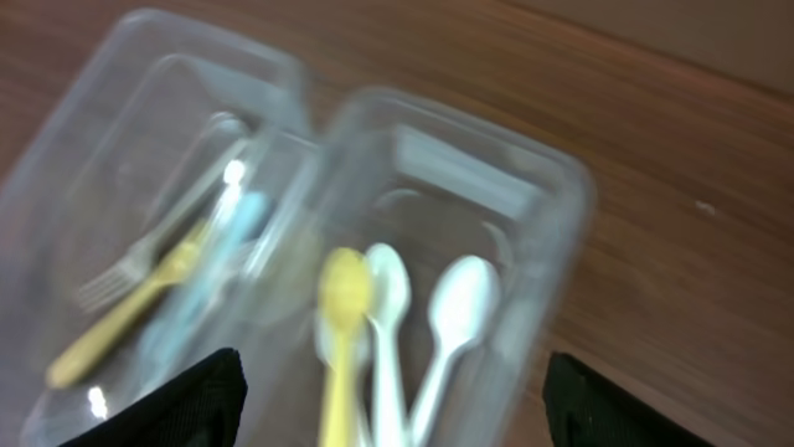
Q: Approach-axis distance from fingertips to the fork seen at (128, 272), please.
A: 18.7 cm
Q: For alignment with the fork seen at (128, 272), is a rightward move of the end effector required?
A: No
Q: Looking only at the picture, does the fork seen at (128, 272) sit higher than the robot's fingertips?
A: Yes
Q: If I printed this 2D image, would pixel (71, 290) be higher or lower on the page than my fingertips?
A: Higher
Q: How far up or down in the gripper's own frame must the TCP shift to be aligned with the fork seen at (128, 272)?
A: Down: 9.0 cm
